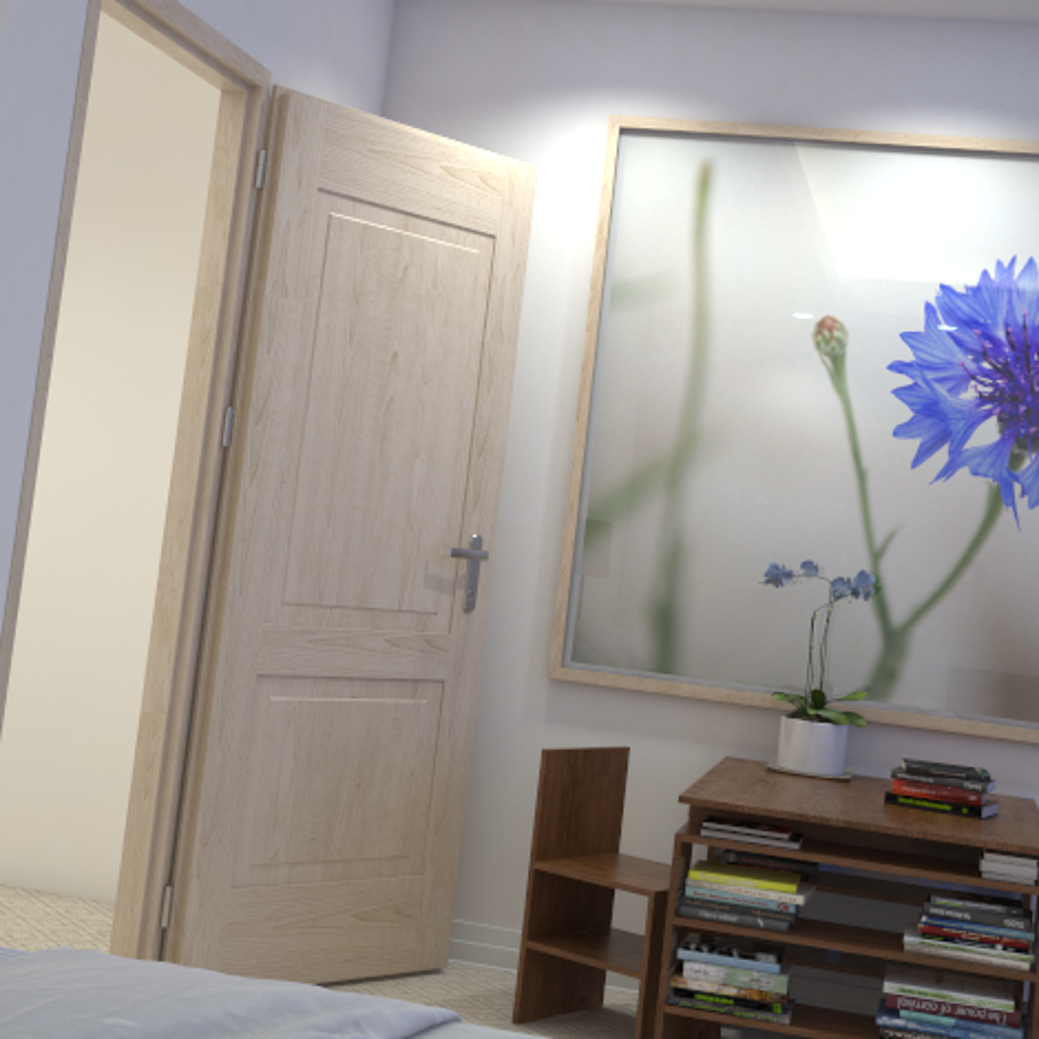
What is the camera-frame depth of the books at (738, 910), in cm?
401.7
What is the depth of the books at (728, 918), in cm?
401.8
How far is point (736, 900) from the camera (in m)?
4.015
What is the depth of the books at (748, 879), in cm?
403.0
